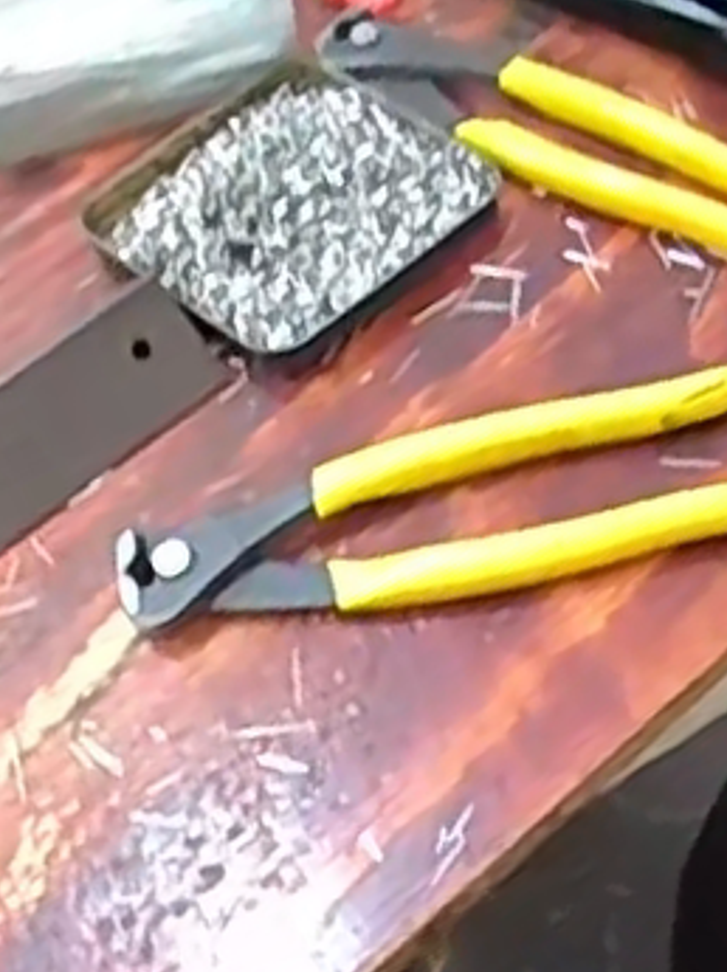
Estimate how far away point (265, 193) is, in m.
0.462
